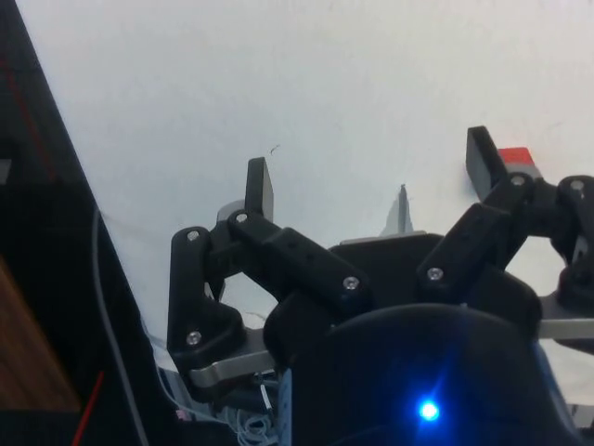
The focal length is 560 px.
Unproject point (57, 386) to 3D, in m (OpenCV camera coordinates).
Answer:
(-0.447, 0.282, 1.053)

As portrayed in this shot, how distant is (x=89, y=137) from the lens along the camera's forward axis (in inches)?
25.81

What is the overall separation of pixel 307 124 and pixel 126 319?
766 millimetres

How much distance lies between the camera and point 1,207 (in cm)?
167.8

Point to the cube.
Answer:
(517,158)

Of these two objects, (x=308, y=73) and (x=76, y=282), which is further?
(x=76, y=282)

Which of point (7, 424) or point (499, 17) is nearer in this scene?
point (499, 17)

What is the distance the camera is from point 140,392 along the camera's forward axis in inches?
43.12

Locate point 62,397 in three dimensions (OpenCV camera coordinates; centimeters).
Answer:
(-44.6, 30.9, 107.4)

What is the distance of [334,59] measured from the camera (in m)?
0.569

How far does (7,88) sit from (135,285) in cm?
104.0

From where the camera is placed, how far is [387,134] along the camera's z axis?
2.023 feet

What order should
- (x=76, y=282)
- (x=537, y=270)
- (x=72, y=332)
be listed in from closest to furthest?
(x=537, y=270), (x=72, y=332), (x=76, y=282)

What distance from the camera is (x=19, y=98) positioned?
1.563 metres

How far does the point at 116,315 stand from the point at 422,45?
913mm

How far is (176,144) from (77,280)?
2.868 feet

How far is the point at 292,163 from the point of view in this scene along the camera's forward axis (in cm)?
65.2

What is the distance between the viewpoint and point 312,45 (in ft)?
1.842
